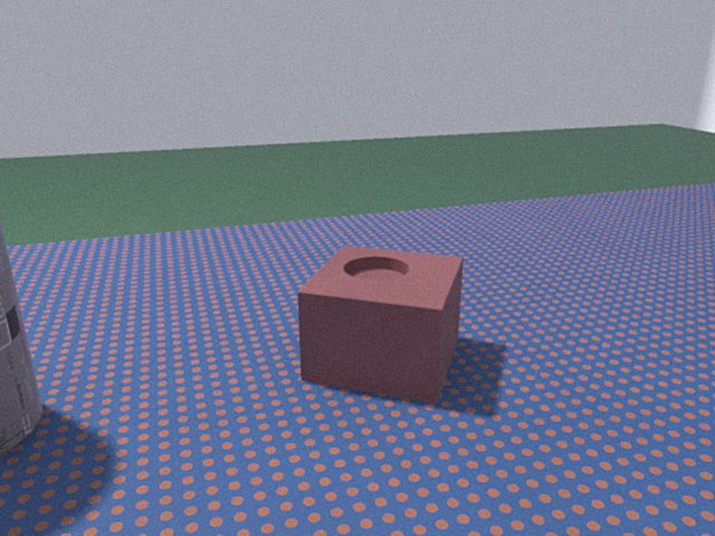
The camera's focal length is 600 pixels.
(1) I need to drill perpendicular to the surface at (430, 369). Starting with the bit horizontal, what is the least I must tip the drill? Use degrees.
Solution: 0
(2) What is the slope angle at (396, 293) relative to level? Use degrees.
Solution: 0
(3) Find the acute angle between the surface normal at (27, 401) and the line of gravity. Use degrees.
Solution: 90
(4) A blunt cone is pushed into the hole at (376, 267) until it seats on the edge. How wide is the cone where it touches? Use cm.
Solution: 3.5
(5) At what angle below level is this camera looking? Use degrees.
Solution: 21
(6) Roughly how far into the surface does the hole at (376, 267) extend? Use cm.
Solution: 0.7
